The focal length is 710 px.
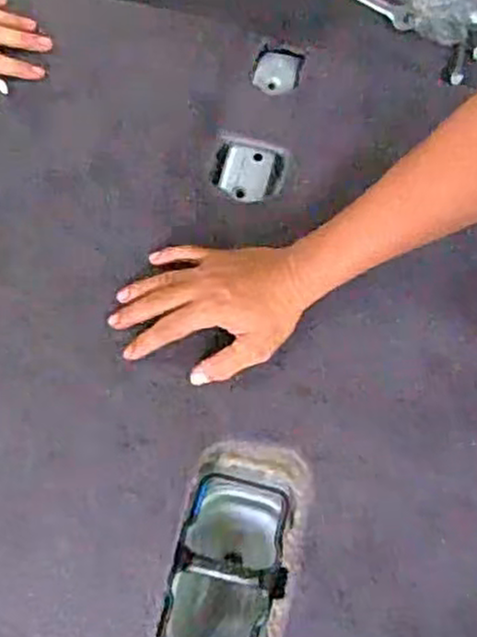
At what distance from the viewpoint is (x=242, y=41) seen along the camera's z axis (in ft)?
2.50

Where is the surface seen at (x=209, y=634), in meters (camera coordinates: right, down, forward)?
(-0.021, 0.256, 0.616)

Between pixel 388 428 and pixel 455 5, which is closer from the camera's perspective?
pixel 388 428

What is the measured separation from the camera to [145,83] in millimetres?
708

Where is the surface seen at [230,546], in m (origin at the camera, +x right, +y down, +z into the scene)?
(-0.004, 0.195, 0.644)

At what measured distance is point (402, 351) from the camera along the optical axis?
0.61m

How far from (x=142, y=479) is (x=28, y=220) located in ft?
0.83

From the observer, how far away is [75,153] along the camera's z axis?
674 millimetres

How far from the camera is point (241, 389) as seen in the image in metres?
0.61

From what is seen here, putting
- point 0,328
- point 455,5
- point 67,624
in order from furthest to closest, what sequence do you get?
point 455,5 > point 0,328 > point 67,624

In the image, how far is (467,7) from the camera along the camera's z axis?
76.9cm

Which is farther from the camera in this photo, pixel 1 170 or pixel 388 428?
pixel 1 170

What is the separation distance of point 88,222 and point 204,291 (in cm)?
14.3

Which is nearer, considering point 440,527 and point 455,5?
point 440,527

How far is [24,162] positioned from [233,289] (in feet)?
0.81

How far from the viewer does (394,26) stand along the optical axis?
0.78 meters

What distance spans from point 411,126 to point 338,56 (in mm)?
128

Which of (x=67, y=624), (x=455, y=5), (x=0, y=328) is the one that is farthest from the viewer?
(x=455, y=5)

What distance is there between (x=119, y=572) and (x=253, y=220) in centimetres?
31.4

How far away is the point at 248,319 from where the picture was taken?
0.59m

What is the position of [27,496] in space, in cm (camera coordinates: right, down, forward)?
(-16.0, 13.4, 58.2)

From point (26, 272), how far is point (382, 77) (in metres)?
0.41

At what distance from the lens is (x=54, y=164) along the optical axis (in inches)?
26.46
